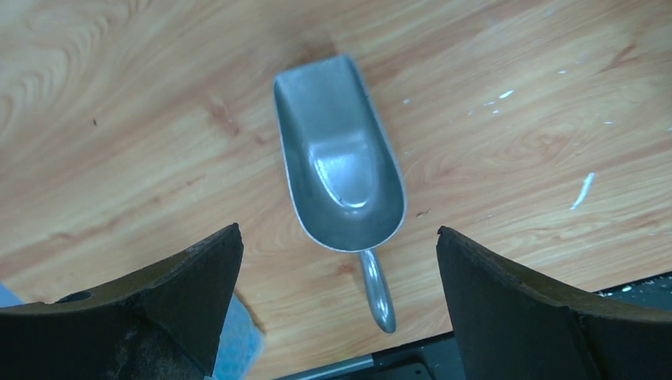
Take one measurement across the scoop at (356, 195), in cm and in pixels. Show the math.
True span ≈ 8.1 cm
Endpoints: (296, 214), (402, 182)
Apparent span = √((402 - 296)² + (214 - 182)²) = 111 px
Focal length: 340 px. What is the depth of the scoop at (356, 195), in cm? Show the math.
Distance from the camera = focal length · true span / apparent span = 340 · 8.1 / 111 = 24.8 cm
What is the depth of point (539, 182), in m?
0.27
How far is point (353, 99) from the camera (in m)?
0.23
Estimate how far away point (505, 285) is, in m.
0.09
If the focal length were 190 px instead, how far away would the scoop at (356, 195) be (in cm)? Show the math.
Distance from the camera = focal length · true span / apparent span = 190 · 8.1 / 111 = 13.9 cm
